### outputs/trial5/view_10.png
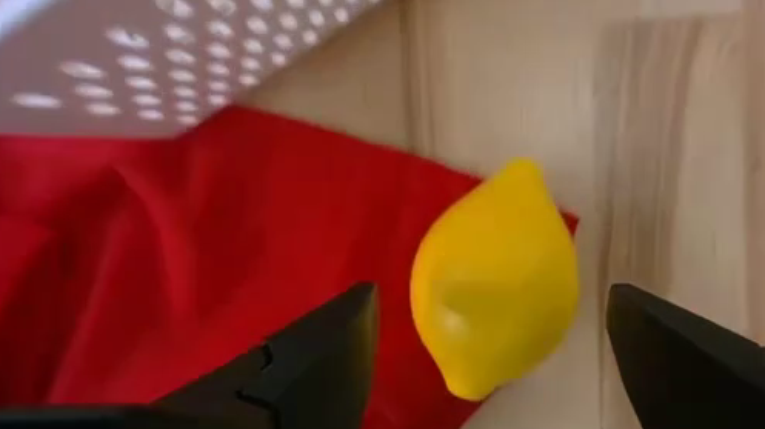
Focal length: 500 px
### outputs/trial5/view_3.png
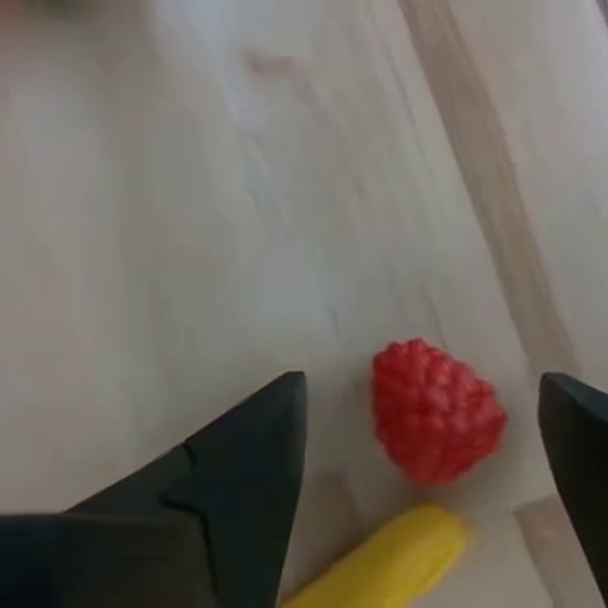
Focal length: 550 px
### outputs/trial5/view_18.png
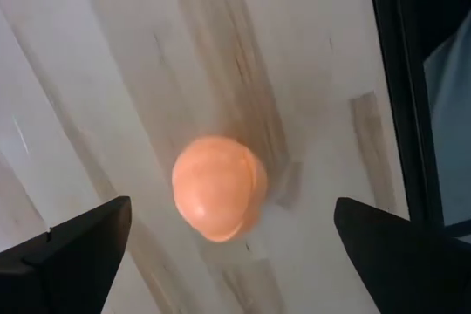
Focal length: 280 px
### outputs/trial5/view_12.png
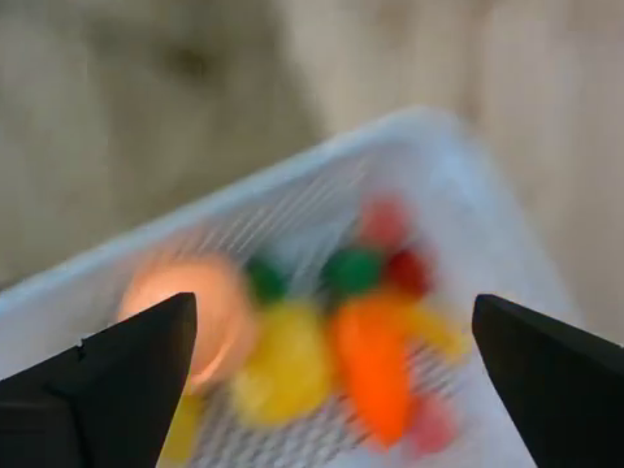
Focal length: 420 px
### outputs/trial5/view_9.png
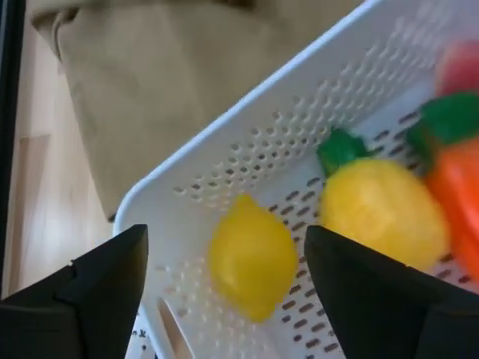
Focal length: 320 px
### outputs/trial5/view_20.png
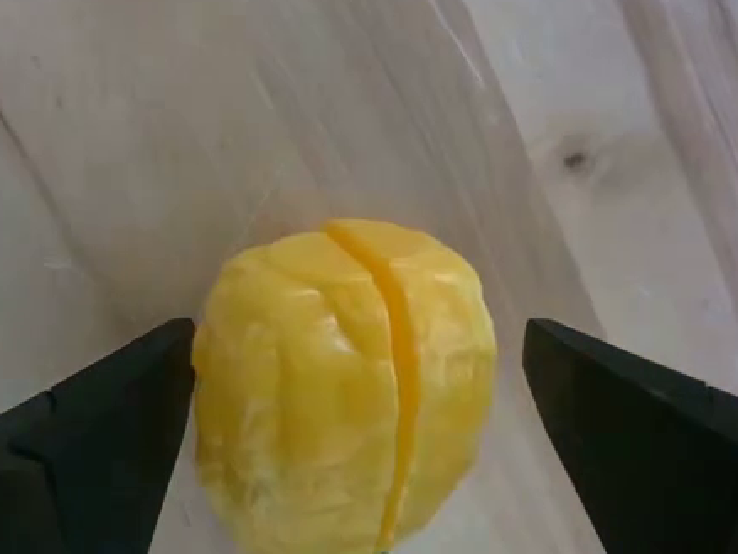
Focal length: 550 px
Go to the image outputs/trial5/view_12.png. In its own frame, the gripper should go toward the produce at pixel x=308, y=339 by 0.006 m left and 0.051 m down.
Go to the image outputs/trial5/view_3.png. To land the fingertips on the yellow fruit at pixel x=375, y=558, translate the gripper 0.012 m left, 0.024 m down and 0.018 m back.
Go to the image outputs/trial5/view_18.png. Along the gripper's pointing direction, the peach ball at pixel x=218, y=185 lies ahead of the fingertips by 0.037 m.
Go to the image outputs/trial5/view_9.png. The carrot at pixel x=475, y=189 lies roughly 0.101 m from the fingertips.
